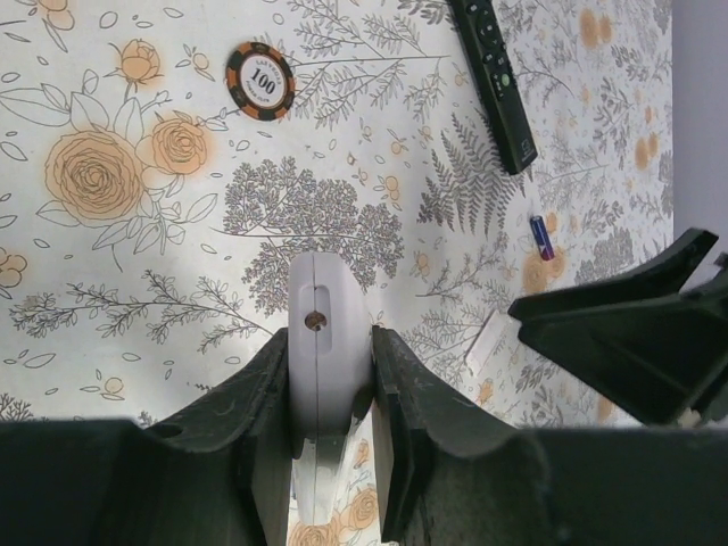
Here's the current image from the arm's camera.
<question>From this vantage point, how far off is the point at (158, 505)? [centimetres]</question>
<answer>The depth is 4.2 cm.</answer>
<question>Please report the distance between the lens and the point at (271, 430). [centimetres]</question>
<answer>That's 8.1 cm.</answer>
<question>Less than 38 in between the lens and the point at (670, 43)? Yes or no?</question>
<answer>Yes.</answer>
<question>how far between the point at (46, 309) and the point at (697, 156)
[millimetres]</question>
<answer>Approximately 780 mm.</answer>
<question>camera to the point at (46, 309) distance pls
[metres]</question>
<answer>Approximately 0.196 m.</answer>
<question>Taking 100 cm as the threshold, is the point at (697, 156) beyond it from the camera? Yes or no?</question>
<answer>No.</answer>
